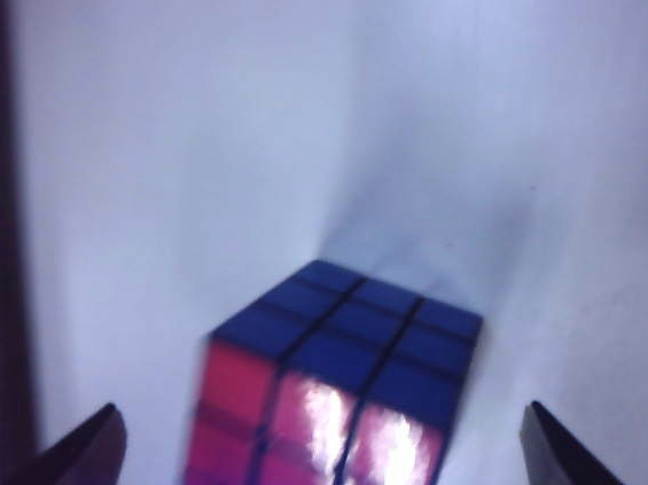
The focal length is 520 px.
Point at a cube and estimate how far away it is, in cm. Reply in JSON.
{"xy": [334, 378], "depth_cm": 11.1}
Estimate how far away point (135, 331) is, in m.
0.204
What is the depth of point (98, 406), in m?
0.217
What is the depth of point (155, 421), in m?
0.209
